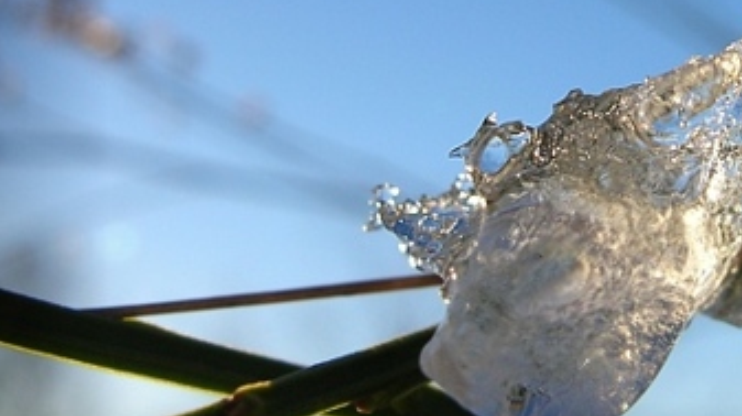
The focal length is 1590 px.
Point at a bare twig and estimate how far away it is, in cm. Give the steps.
Location: (269, 296)
Edges: (89, 313), (437, 278)
Size in the image = √((437 - 89)² + (313 - 278)²) = 350 px
Actual size ≈ 2.8 cm
Distance = focal length · actual size / size in the image = 1590 · 2.8 / 350 = 12.7 cm
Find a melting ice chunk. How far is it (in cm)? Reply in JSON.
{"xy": [637, 214], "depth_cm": 12.7}
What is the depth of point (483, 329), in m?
0.118
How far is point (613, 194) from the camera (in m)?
0.127
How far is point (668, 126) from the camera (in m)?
0.127
